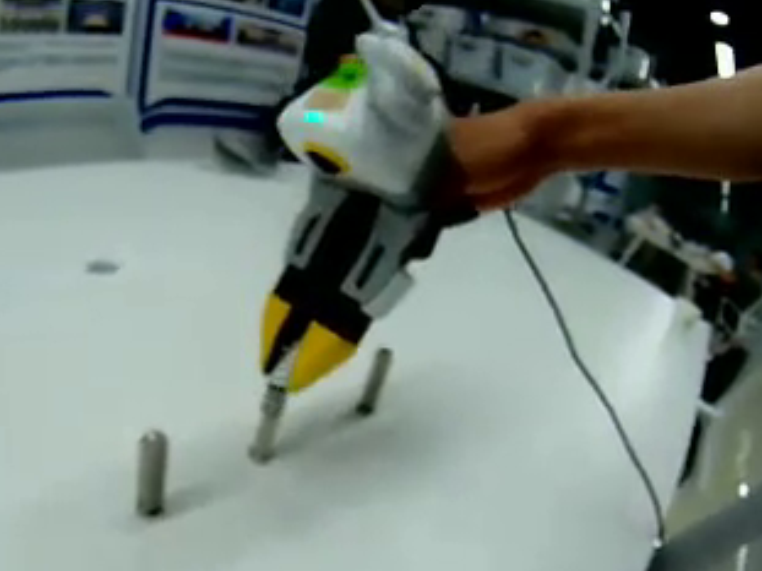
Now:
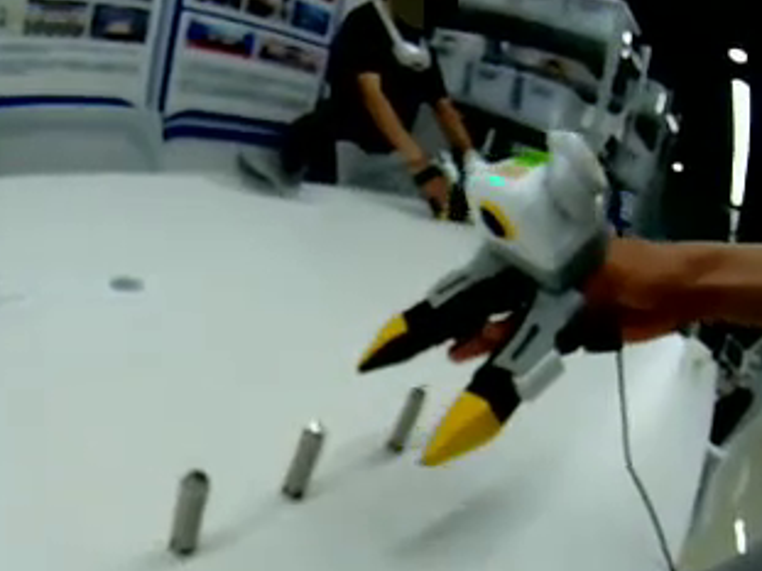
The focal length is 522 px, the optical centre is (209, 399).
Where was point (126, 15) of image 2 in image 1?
[101, 8]
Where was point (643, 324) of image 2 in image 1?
moved
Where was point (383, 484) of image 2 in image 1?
[352, 443]
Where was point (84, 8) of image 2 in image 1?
[59, 3]
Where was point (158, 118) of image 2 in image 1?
[136, 108]
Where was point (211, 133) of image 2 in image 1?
[192, 119]
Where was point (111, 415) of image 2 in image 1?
[84, 390]
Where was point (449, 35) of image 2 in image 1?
[429, 11]
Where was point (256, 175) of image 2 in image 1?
[234, 157]
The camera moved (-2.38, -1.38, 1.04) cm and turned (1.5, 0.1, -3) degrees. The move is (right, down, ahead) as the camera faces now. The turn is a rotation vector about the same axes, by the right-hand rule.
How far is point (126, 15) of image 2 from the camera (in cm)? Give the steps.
In image 1: (101, 8)
Lens distortion: too large to triangulate
Estimated depth ≈ 173.2 cm
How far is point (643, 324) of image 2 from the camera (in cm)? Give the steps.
In image 1: it moved, so can't triangulate
Estimated depth ≈ 23.9 cm
